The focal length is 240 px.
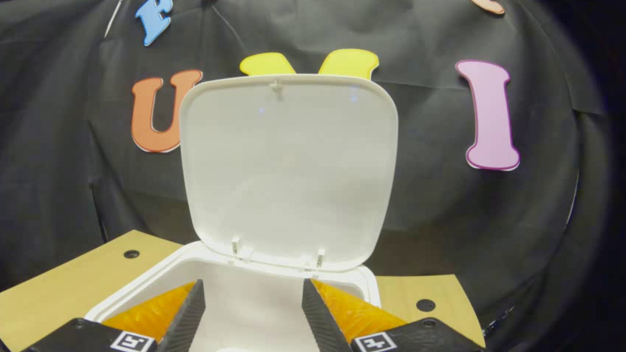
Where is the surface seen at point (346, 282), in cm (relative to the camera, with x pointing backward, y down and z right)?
(-19.2, 10.5, 3.5)

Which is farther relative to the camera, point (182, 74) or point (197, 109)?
point (182, 74)

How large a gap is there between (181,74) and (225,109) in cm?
58.7

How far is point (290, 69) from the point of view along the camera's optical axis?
1.749ft

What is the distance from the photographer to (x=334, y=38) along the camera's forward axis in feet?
1.647

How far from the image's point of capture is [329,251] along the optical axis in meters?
0.207

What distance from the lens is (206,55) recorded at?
1.850 feet

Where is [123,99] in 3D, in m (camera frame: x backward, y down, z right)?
(-0.628, -0.342, -0.676)

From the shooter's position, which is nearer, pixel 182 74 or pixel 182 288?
pixel 182 288

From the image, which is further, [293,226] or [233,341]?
[233,341]

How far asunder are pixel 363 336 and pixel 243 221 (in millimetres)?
168

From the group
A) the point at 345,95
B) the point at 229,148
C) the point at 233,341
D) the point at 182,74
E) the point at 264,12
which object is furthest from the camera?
the point at 182,74

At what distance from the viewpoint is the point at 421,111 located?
48.7 centimetres

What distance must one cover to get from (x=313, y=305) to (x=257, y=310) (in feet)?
0.499

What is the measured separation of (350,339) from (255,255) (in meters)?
0.166

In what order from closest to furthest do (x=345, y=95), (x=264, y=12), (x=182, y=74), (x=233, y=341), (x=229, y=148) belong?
(x=345, y=95) < (x=229, y=148) < (x=233, y=341) < (x=264, y=12) < (x=182, y=74)

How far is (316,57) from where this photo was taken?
518 mm

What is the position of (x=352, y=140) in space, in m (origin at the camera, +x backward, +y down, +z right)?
(-0.179, -0.030, 0.031)

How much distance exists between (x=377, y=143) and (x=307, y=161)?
0.191ft

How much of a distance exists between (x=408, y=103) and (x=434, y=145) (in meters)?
0.119

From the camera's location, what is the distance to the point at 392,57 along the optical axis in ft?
1.582

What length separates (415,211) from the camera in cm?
52.7

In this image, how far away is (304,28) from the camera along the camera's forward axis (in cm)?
51.0
